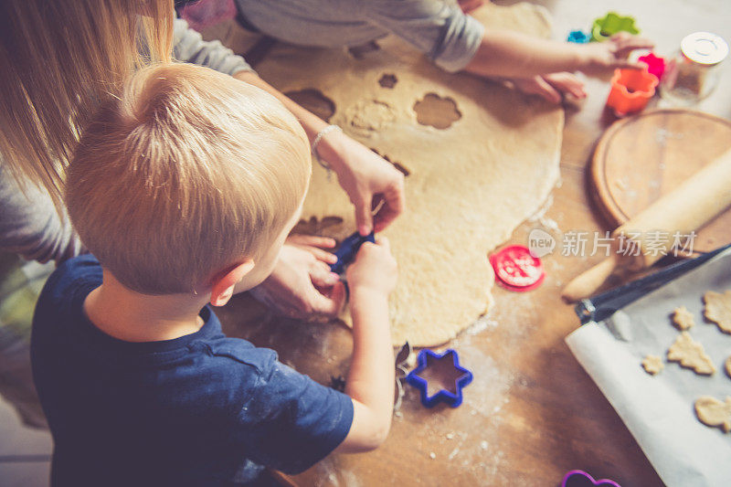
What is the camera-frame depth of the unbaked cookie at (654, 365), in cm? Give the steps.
Edge pixels: (640, 364), (664, 364)
Real span across the line of sight ≈ 3.4 cm
Apparent span = 664 − 640 = 24 px
Focal length ≈ 470 px
Depth = focal length × real span / apparent span = 470 × 3.4 / 24 = 66.6 cm
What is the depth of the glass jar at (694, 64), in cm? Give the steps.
Edge pixels: (709, 32), (681, 104)
Real span across the line of sight ≈ 15.6 cm
Apparent span = √((709 − 681)² + (104 − 32)²) = 77 px
Depth = focal length × real span / apparent span = 470 × 15.6 / 77 = 95.2 cm
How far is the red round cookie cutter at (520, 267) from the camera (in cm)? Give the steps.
Edge pixels: (492, 267), (543, 267)
Real span across the line of sight ≈ 8.6 cm
Apparent span = 543 − 492 = 51 px
Depth = focal length × real span / apparent span = 470 × 8.6 / 51 = 79.3 cm
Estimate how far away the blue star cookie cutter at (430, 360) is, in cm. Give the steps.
Edge pixels: (405, 378), (473, 378)
Real span across the line of sight ≈ 9.8 cm
Apparent span = 473 − 405 = 68 px
Depth = focal length × real span / apparent span = 470 × 9.8 / 68 = 67.7 cm
